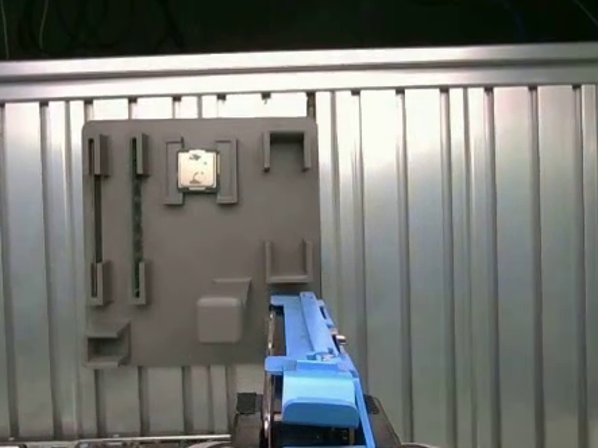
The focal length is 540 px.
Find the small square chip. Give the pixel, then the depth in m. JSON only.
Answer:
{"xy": [197, 168], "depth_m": 0.453}

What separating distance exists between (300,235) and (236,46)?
0.944 m

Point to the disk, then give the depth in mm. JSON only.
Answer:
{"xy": [301, 333], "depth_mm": 187}

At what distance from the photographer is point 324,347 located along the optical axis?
0.550ft

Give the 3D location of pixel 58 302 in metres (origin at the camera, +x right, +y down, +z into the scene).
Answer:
(-0.218, 0.072, 0.474)

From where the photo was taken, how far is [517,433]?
1.627 feet

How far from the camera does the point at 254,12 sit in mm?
1288

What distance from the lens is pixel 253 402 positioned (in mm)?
139

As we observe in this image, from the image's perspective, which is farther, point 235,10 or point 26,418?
point 235,10

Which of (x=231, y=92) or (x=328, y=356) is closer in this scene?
(x=328, y=356)

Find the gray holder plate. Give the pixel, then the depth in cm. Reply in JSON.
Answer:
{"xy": [201, 247], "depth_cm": 46.7}

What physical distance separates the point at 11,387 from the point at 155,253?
186 mm

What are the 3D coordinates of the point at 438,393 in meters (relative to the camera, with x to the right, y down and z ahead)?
(0.126, 0.153, 0.491)

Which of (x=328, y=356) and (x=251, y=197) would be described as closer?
(x=328, y=356)

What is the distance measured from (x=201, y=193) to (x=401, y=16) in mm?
1023

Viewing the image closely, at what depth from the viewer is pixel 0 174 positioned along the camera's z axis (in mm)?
467

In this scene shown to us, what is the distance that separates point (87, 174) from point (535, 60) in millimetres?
408

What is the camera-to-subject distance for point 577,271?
0.493m

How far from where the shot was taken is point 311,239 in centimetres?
47.4

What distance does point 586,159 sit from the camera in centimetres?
48.9
